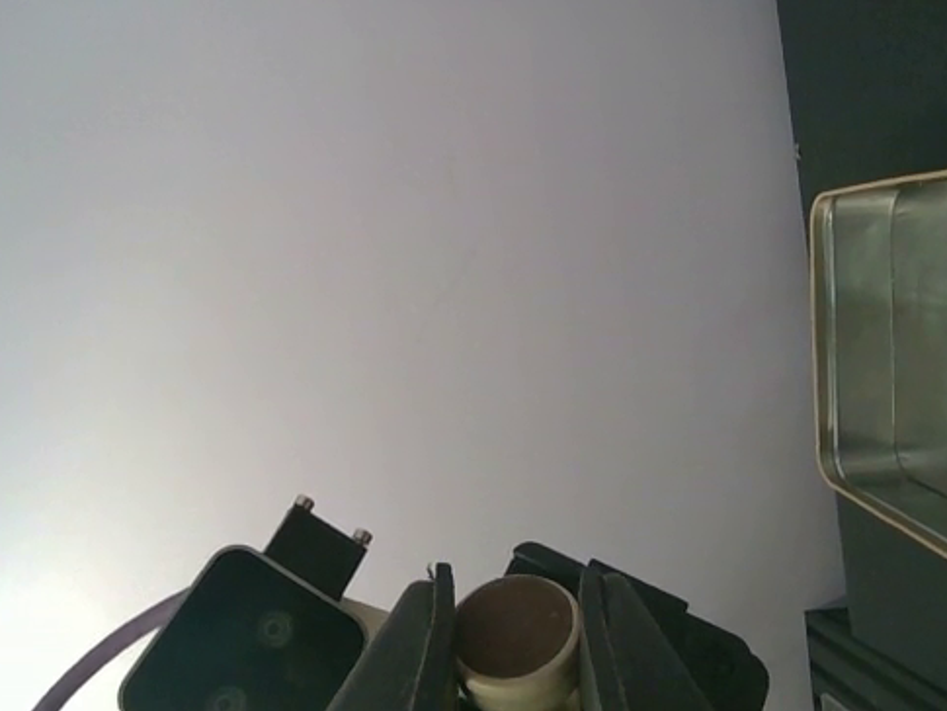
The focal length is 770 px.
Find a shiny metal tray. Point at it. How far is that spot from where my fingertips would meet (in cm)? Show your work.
Where the fingertips would meet: pixel (516, 619), depth ≈ 9.6 cm
Shiny metal tray: pixel (916, 258), depth ≈ 46.2 cm
Ahead = object depth − fingertip depth = 46.2 − 9.6 = 36.6 cm
Right of the fingertips ≈ 25.5 cm
Down from the fingertips ≈ -9.1 cm
Straight-line distance = √(ahead² + right² + down²) = √(36.6² + 25.5² + (-9.1)²) = 45.5 cm
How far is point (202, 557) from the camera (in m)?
0.650
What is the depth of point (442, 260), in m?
0.679
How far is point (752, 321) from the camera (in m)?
0.678
